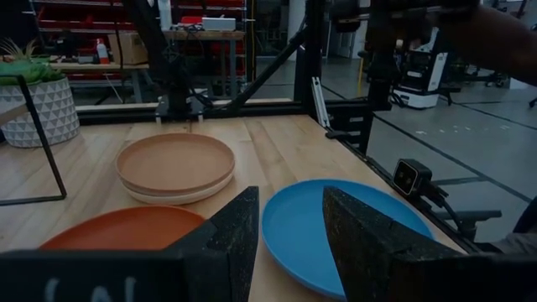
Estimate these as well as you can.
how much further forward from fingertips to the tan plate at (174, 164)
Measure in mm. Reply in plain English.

Depth-wise, along the approach, the tan plate at (174, 164) lies in front of the fingers by 360 mm.

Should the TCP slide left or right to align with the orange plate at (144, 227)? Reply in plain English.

From the hand's current position, the orange plate at (144, 227) is to the left.

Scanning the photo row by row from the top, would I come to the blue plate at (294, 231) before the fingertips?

No.

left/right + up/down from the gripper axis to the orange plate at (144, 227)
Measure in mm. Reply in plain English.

Aligning the claw with the orange plate at (144, 227) in the gripper's frame takes 165 mm to the left and 144 mm down.

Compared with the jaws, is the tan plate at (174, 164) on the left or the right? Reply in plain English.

With respect to the fingers, the tan plate at (174, 164) is located on the left.

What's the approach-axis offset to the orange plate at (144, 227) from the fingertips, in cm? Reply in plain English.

Ignoring sideways offset, the orange plate at (144, 227) is ahead of the fingertips along the gripper's axis by 18.4 cm.

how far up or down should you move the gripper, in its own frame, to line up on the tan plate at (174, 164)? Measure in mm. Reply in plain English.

For the arm to point straight at the tan plate at (174, 164), its up/down shift in the end effector's frame is 131 mm down.

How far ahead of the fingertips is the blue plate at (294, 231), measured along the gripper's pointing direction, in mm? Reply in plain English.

Counting only the direction the gripper points, the blue plate at (294, 231) is ahead of the jaw tips by 189 mm.

